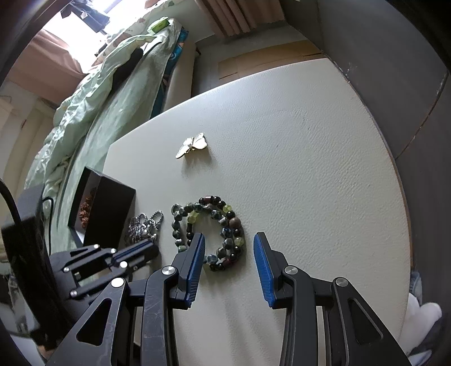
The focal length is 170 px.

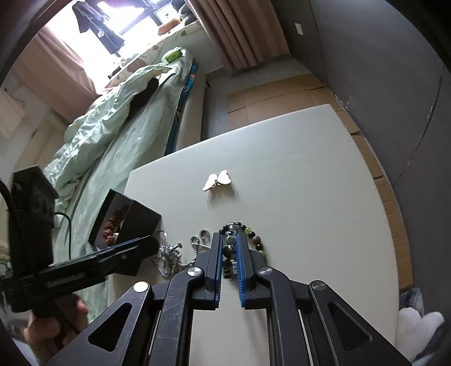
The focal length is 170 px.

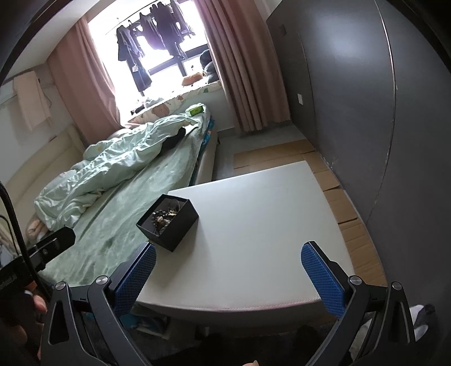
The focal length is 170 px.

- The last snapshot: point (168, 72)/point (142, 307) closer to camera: Point (142, 307)
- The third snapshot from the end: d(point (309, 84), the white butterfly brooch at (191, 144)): 15.2 cm
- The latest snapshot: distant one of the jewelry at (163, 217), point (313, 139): Point (313, 139)
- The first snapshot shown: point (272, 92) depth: 16.8 cm
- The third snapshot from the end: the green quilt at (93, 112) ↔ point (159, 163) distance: 56.4 cm
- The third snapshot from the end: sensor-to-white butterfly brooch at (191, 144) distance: 18.5 cm
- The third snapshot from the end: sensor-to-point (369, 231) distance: 9.6 cm
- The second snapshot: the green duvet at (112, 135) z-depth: 56.4 cm
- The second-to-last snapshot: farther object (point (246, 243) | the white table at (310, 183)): The white table at (310, 183)
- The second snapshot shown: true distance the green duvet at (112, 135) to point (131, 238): 56.6 cm
